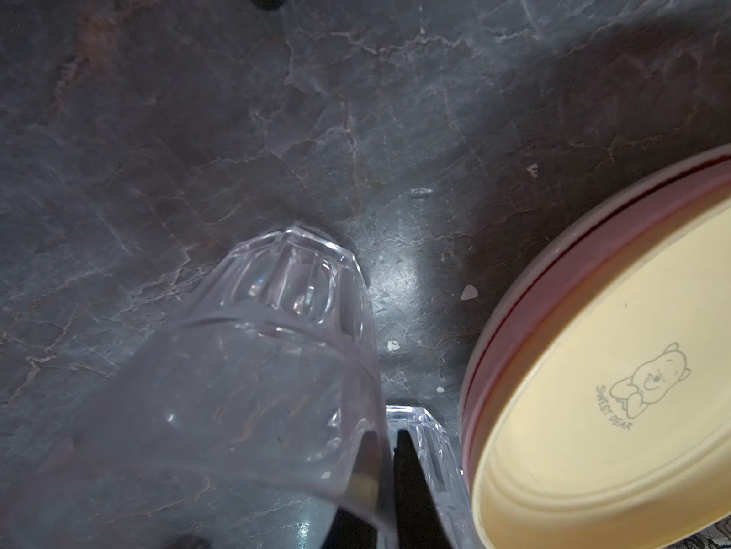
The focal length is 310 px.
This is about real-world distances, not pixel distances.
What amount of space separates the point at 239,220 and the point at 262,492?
0.629ft

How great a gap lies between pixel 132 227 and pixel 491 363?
15.4 centimetres

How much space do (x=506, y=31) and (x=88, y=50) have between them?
0.471 ft

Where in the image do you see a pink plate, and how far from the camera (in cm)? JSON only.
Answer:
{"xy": [544, 285], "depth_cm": 9.5}

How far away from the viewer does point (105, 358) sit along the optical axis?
17.0 centimetres

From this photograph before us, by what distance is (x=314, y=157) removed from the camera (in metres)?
0.12

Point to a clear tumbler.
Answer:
[245, 380]

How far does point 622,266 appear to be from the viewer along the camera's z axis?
7.6 centimetres

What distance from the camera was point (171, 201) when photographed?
0.13 m

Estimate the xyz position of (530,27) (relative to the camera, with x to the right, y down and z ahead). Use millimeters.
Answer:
(59, -82, 105)

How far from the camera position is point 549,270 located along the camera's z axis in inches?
3.79

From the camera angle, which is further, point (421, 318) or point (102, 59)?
point (421, 318)

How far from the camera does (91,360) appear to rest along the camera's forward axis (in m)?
0.17

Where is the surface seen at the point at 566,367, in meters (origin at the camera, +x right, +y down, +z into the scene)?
(0.085, 0.037, 0.125)

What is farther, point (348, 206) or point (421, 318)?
point (421, 318)

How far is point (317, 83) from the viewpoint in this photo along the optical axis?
0.373 ft

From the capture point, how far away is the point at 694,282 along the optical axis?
113 millimetres

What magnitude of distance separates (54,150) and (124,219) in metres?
0.03
